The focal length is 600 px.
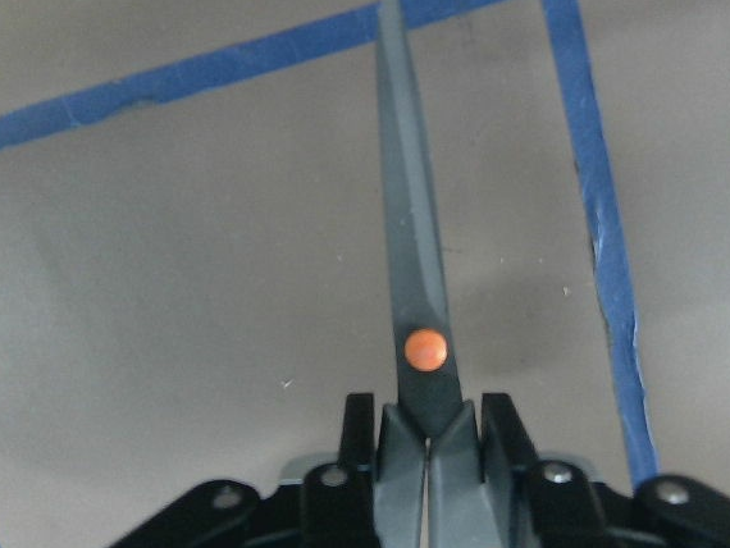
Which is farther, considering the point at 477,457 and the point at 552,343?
the point at 552,343

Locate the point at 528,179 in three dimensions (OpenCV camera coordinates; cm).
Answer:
(4.9, -2.8, 18.0)

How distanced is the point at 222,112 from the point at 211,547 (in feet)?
0.42

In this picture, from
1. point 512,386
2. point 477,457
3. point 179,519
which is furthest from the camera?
point 512,386

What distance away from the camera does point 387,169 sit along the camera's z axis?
13.8 centimetres

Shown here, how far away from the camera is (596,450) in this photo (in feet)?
0.65

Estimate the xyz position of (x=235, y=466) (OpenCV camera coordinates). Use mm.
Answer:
(-45, 67, 209)

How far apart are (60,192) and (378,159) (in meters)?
0.10

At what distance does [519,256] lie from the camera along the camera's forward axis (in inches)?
7.29

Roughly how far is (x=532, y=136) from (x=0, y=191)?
16.5 cm

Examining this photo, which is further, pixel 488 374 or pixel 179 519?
pixel 488 374

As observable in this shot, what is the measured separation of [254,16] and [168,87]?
33mm

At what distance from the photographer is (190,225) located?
0.19 m

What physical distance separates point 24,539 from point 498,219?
0.20 metres

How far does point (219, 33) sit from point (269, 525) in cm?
13.7

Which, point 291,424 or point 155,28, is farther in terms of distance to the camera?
point 291,424

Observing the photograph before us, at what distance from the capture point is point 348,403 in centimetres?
14.7

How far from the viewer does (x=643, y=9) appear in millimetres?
167

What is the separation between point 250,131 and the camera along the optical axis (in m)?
0.18

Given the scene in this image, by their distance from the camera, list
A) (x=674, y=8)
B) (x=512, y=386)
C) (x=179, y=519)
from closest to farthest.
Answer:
(x=179, y=519) → (x=674, y=8) → (x=512, y=386)

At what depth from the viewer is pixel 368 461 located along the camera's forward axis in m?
0.12

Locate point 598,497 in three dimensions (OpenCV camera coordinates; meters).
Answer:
(0.044, 0.042, 0.109)

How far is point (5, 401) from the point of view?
0.21 meters
